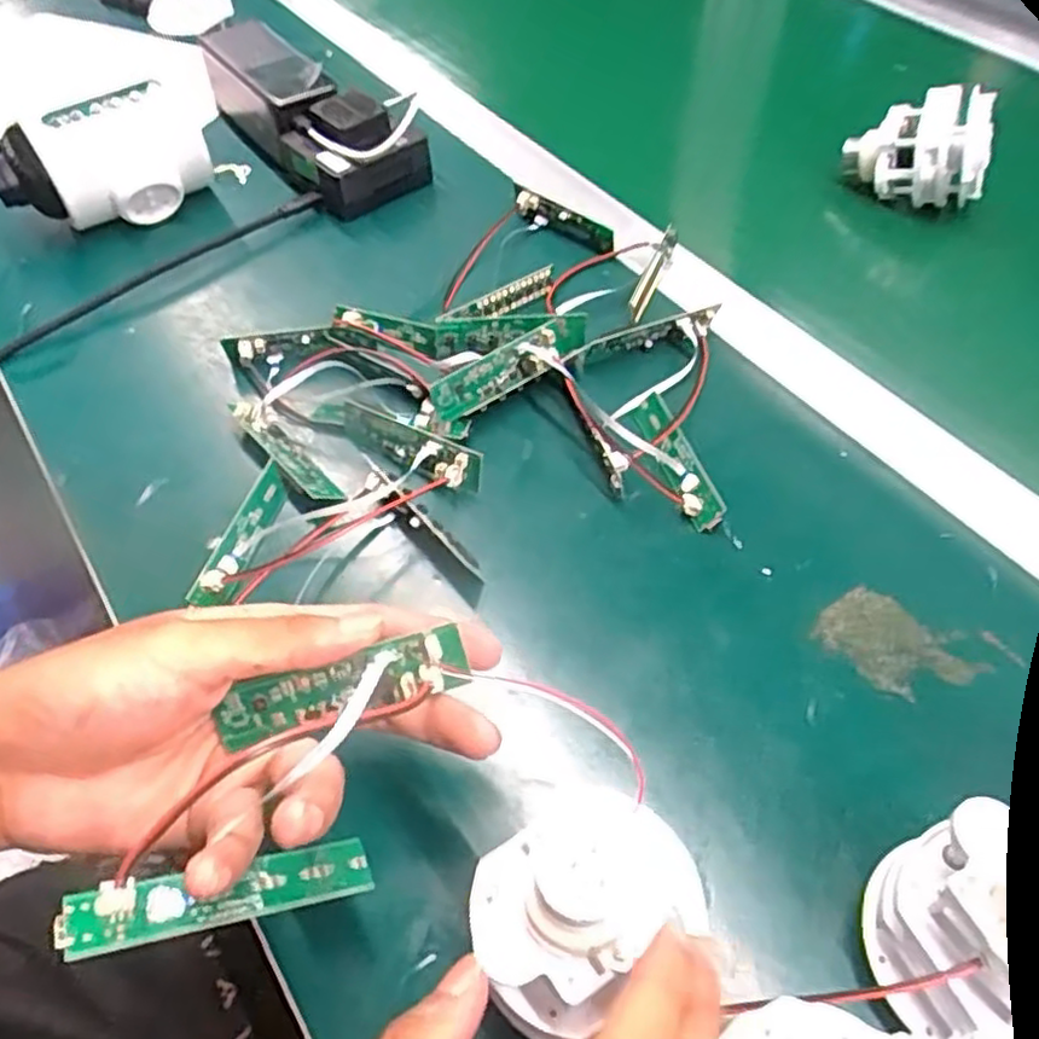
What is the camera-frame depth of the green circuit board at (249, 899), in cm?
23.2
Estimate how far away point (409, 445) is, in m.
0.393
